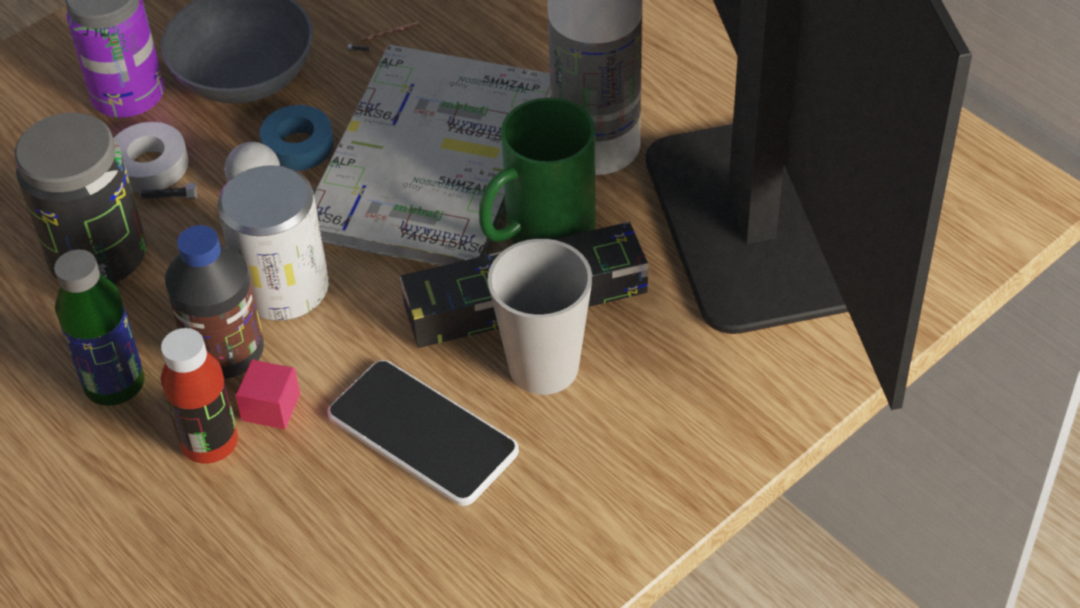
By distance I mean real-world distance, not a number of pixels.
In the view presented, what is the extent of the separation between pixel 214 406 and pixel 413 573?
7.50 inches

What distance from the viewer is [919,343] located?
147.8 centimetres

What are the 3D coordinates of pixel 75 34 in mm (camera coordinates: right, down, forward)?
(-393, -228, 1595)

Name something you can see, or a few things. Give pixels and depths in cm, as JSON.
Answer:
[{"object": "bottle", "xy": [197, 398], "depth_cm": 136.2}, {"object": "bolt", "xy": [171, 192], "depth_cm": 159.3}]

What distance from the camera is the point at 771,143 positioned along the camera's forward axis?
1.450 m

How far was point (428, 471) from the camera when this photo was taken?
140.3 centimetres

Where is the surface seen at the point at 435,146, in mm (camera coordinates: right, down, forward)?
(-89, -135, 1610)

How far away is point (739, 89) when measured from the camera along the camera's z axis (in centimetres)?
146.3

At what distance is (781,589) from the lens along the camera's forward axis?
2.262 meters

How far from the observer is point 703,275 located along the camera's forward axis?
1.516 metres

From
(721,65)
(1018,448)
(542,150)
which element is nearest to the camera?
(542,150)

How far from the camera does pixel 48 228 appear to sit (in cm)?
148.1

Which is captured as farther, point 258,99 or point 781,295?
point 258,99

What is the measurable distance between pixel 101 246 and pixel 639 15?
0.466 meters

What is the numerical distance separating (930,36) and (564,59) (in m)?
0.464

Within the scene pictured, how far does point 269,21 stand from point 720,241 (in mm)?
476

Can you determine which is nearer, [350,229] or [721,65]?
[350,229]

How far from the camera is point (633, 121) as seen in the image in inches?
62.13
